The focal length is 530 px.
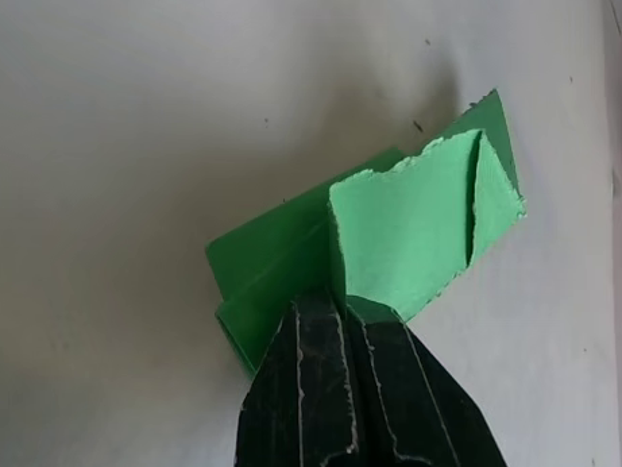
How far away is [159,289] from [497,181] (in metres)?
0.097

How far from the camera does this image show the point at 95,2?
3.42 inches

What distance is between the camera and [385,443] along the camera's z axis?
6.1 cm

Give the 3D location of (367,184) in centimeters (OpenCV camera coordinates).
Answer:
(1.1, -1.0, 10.6)

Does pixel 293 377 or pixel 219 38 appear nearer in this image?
pixel 293 377

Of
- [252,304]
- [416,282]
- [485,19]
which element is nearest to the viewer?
[252,304]

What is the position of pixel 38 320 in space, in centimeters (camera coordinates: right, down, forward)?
(-3.9, 1.2, 7.4)

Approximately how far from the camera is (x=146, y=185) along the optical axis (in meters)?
0.089

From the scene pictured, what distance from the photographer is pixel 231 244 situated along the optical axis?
98mm

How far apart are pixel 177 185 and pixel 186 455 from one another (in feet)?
0.152

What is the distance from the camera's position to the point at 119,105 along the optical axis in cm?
8.8

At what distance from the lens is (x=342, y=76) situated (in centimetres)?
13.8

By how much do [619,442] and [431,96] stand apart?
225 mm

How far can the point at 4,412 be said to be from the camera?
0.227 feet

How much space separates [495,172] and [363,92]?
42 millimetres

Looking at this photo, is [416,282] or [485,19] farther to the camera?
[485,19]

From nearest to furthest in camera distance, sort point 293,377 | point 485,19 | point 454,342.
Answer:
point 293,377, point 454,342, point 485,19

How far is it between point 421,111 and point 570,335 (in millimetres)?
137

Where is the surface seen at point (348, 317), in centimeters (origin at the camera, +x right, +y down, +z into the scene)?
(0.6, 1.4, 8.9)

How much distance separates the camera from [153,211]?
90mm

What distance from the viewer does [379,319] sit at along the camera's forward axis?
85 mm
